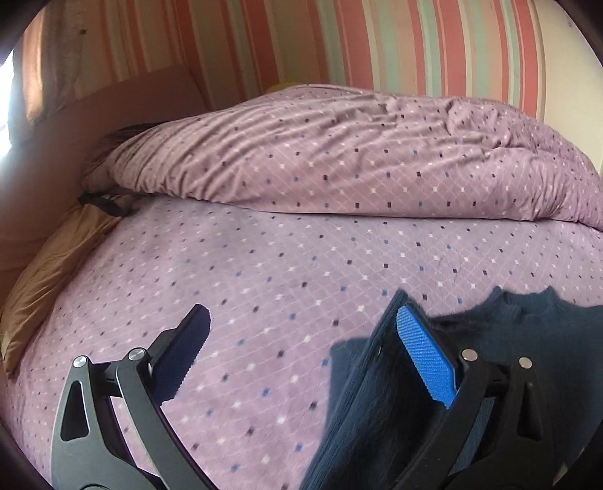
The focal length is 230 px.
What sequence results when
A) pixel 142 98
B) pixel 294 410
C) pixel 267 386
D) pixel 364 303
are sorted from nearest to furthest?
pixel 294 410 < pixel 267 386 < pixel 364 303 < pixel 142 98

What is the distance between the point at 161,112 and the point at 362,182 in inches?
49.77

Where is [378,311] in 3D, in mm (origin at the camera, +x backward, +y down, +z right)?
(-262, 83, 93)

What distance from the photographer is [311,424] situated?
17.7 cm

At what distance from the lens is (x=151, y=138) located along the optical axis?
0.551 meters

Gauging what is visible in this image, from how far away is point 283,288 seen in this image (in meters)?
0.314

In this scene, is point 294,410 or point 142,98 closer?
point 294,410

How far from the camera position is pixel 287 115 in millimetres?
441

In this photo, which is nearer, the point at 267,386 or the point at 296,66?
the point at 267,386

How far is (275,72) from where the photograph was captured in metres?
1.087

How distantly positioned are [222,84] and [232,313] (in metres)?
1.498

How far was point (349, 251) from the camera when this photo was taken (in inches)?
13.61

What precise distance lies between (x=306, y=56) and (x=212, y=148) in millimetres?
993

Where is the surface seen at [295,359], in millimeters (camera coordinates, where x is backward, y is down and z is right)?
(-236, 130, -6)

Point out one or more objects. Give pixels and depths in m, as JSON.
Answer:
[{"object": "rumpled duvet", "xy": [358, 158], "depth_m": 0.369}]

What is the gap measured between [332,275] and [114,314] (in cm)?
39.7

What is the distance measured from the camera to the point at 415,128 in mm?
390

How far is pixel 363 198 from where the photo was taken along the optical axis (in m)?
0.372
